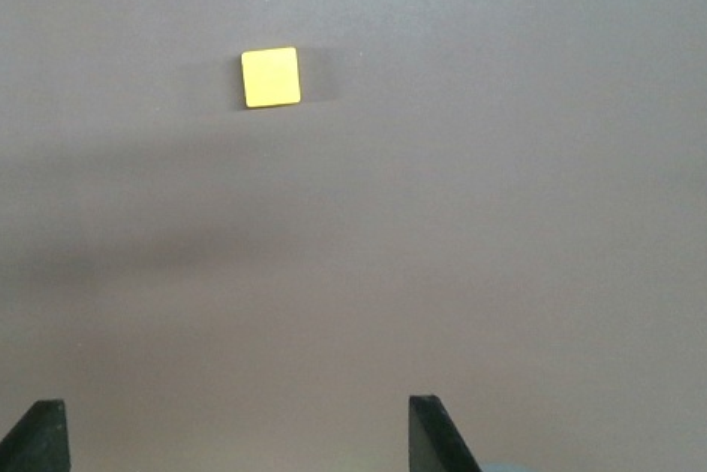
depth from camera for the block
(in inches) Answer in a sentence.
Answer:
That's 20.8 inches.
Judging by the image, how wide do you think the block is, in inches? Answer in a sentence.
Answer:
It's about 1.9 inches across.
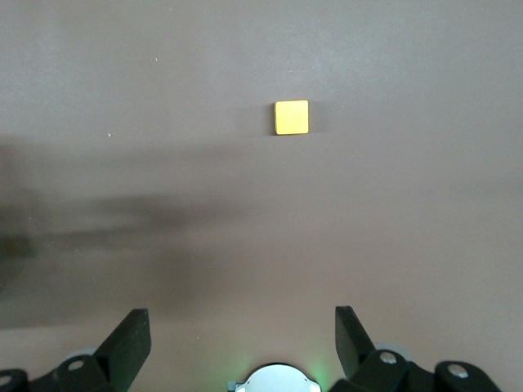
depth from camera for the block
(in inches) Answer in a sentence.
Answer:
That's 19.3 inches.
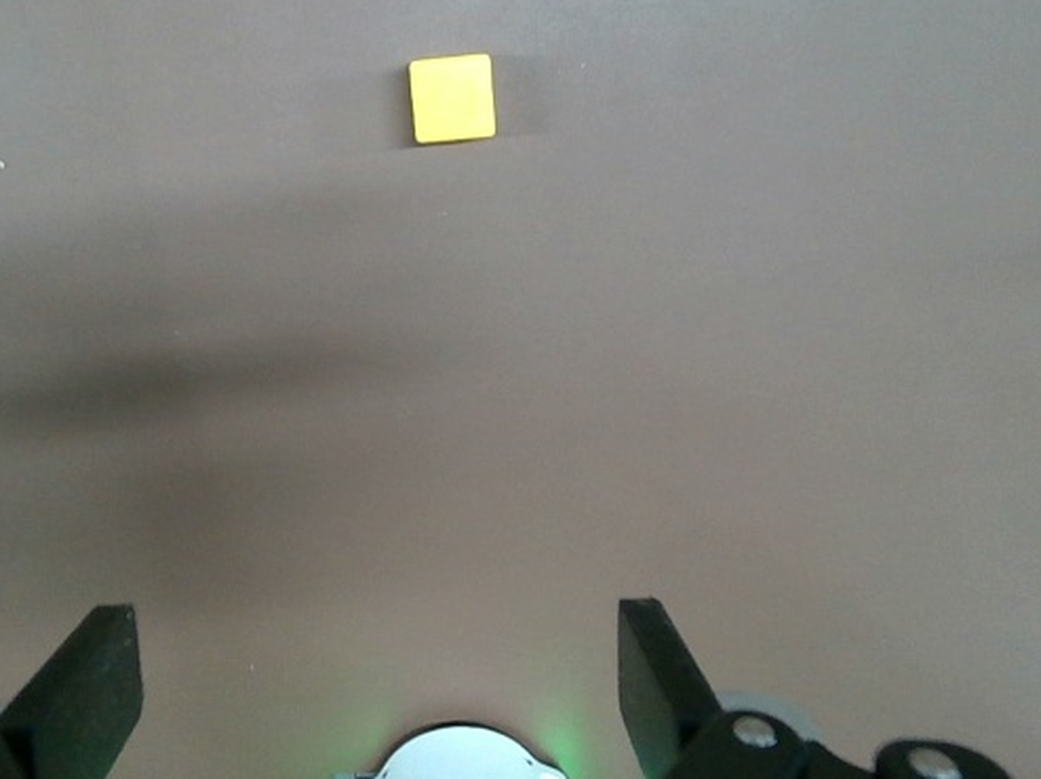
depth from camera for the block
(in inches) Answer in a sentence.
Answer:
That's 19.8 inches.
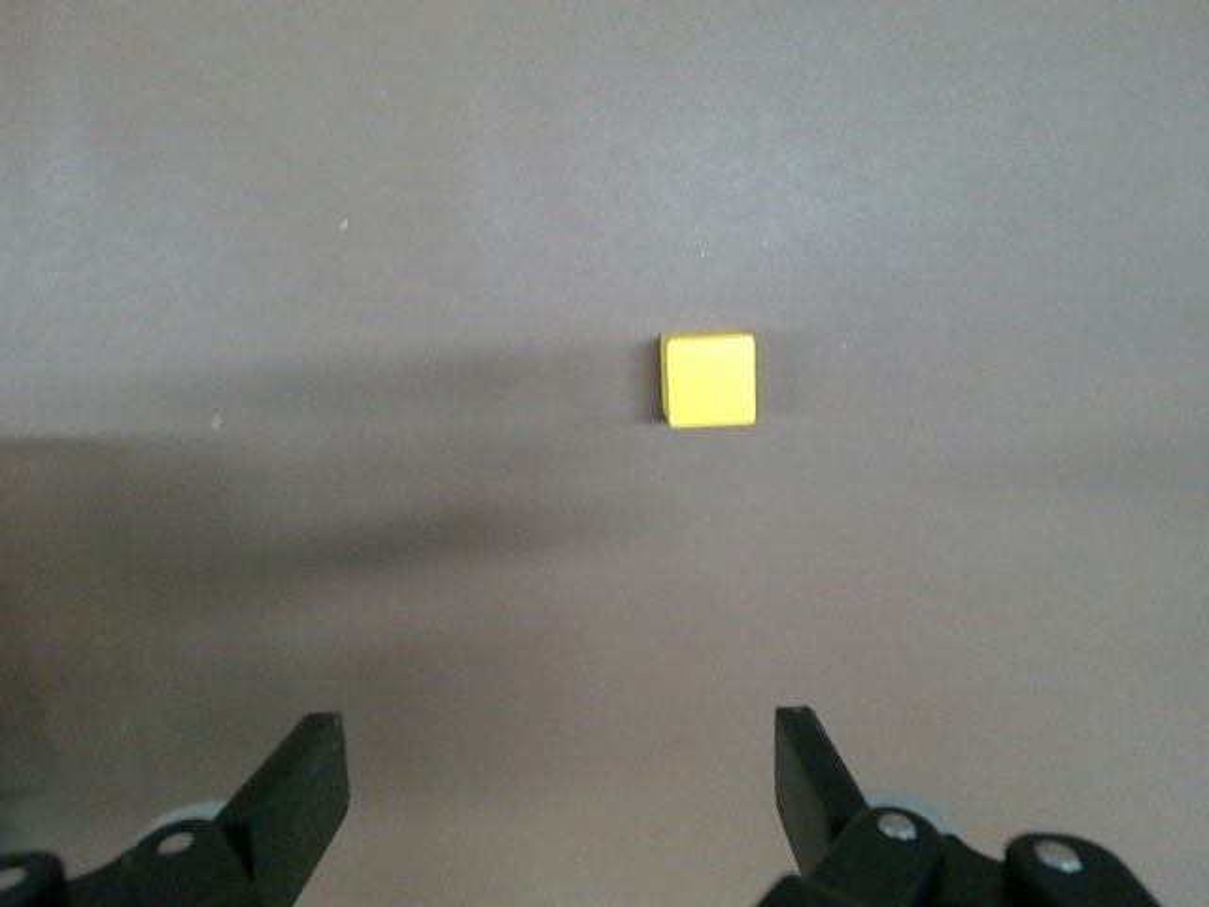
depth from camera for the block
(in inches) Answer in a sentence.
Answer:
That's 16.3 inches.
